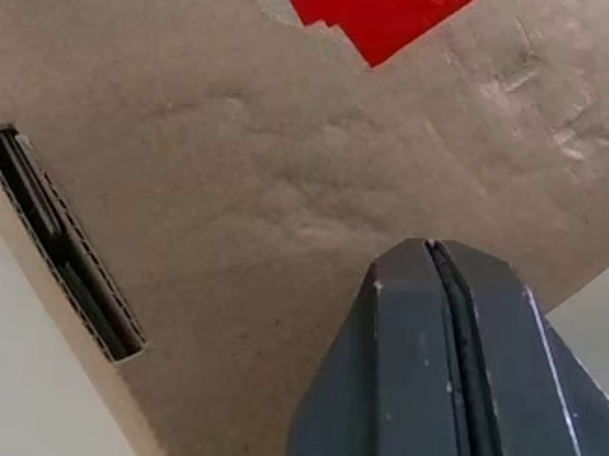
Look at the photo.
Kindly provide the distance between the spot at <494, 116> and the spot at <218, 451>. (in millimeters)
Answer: Roughly 66 mm in a straight line.
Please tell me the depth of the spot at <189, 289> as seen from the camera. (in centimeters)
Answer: That's 9.6 cm.
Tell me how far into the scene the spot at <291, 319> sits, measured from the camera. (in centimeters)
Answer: Looks like 9.8 cm.
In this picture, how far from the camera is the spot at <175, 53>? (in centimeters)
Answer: Close to 10.4 cm.
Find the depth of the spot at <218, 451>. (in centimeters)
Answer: The depth is 9.0 cm.
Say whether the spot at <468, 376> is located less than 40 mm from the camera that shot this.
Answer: no
